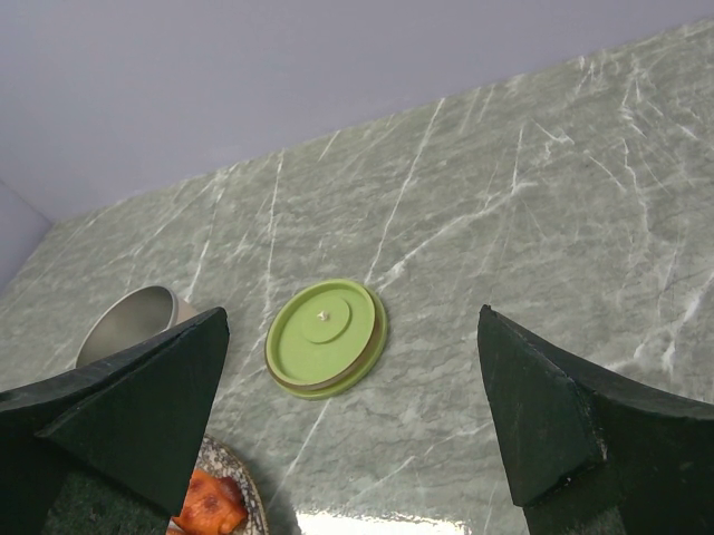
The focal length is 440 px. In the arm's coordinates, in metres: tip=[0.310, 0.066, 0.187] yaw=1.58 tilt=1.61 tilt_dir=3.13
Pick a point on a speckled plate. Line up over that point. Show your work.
Speckled plate: at (216, 459)
Spot straight below the gripper: (480, 475)
Error right in the image ≈ -0.195 m
Error up in the image ≈ 0.029 m
Image right, in the arm's axes = (cos(yaw), sin(yaw)) = (cos(1.58), sin(1.58)) = (-0.009, 1.000)
Image up, in the arm's axes = (-sin(yaw), cos(yaw)) = (-1.000, -0.009)
Move = error right * image right + error up * image up = -0.195 * (-0.009, 1.000) + 0.029 * (-1.000, -0.009) = (-0.027, -0.195) m
Goal = tip + move = (0.310, 0.066) + (-0.027, -0.195) = (0.283, -0.129) m
Length of the move = sqrt((-0.027)^2 + (-0.195)^2) = 0.197 m
Lined up already (within 0.02 m)? 0.197 >= 0.02, so no
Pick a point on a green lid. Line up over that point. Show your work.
Green lid: at (326, 340)
Spot straight below the gripper: (480, 475)
Error right in the image ≈ -0.108 m
Error up in the image ≈ 0.117 m
Image right, in the arm's axes = (cos(yaw), sin(yaw)) = (cos(1.58), sin(1.58)) = (-0.009, 1.000)
Image up, in the arm's axes = (-sin(yaw), cos(yaw)) = (-1.000, -0.009)
Move = error right * image right + error up * image up = -0.108 * (-0.009, 1.000) + 0.117 * (-1.000, -0.009) = (-0.116, -0.109) m
Goal = tip + move = (0.310, 0.066) + (-0.116, -0.109) = (0.194, -0.043) m
Length of the move = sqrt((-0.116)^2 + (-0.109)^2) = 0.159 m
Lined up already (within 0.02 m)? 0.159 >= 0.02, so no
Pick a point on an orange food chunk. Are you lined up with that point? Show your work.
Orange food chunk: at (212, 512)
Spot straight below the gripper: (480, 475)
Error right in the image ≈ -0.179 m
Error up in the image ≈ -0.011 m
Image right, in the arm's axes = (cos(yaw), sin(yaw)) = (cos(1.58), sin(1.58)) = (-0.009, 1.000)
Image up, in the arm's axes = (-sin(yaw), cos(yaw)) = (-1.000, -0.009)
Move = error right * image right + error up * image up = -0.179 * (-0.009, 1.000) + (-0.011) * (-1.000, -0.009) = (0.013, -0.179) m
Goal = tip + move = (0.310, 0.066) + (0.013, -0.179) = (0.323, -0.113) m
Length of the move = sqrt(0.013^2 + (-0.179)^2) = 0.179 m
Lined up (within 0.02 m)? 0.179 >= 0.02, so no
